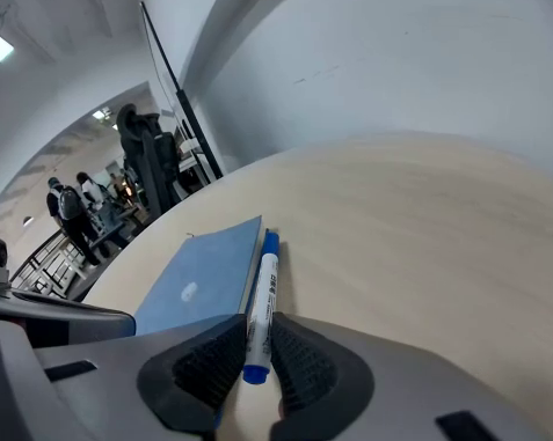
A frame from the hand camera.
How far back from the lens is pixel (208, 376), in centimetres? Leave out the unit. 5.8
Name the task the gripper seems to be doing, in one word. Grasping
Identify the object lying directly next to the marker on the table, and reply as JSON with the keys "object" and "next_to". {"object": "blue notebook", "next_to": "marker"}
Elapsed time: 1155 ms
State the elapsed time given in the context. 1155 ms
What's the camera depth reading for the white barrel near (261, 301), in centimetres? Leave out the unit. 11.7
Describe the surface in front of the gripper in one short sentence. It is a light wood-toned tabletop with a curved edge.
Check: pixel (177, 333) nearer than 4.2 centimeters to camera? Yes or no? No
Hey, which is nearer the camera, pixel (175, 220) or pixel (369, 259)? pixel (369, 259)
